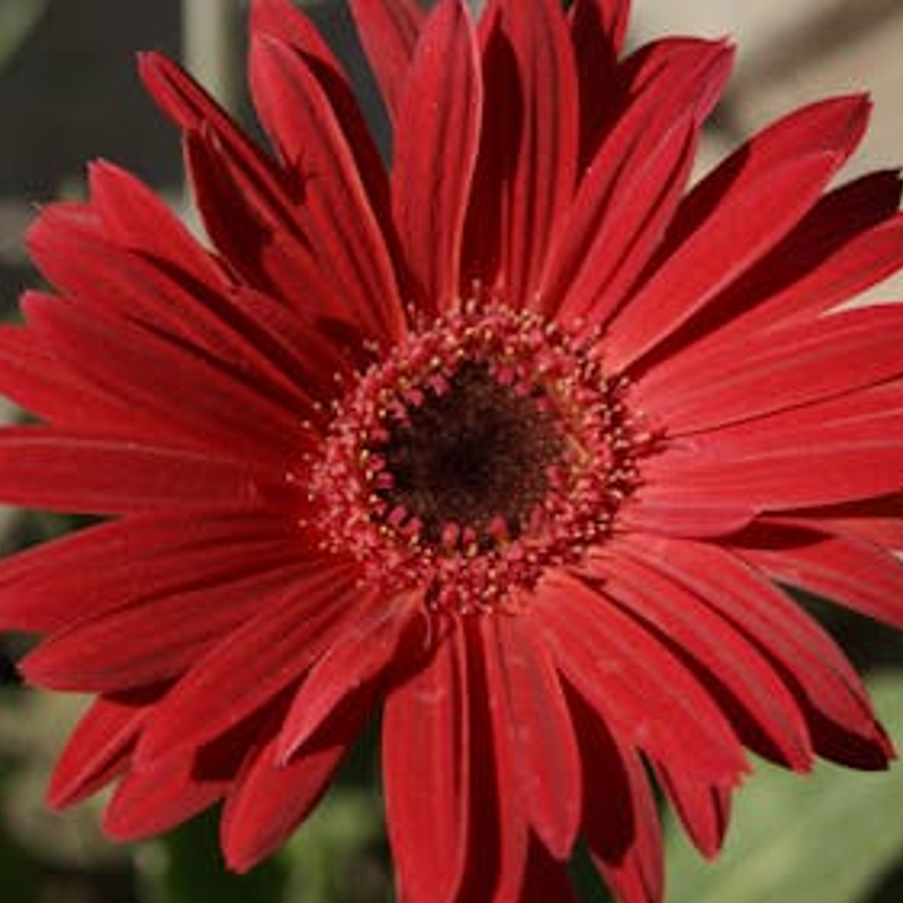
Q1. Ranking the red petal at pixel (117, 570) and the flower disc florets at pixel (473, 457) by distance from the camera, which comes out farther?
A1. flower disc florets

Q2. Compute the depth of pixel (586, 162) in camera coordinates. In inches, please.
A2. 9.5

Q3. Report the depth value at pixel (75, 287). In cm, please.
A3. 22.0

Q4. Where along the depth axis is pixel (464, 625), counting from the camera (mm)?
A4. 248

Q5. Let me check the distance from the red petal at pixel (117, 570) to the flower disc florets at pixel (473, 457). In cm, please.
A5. 6.6

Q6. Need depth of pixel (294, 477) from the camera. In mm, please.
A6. 247

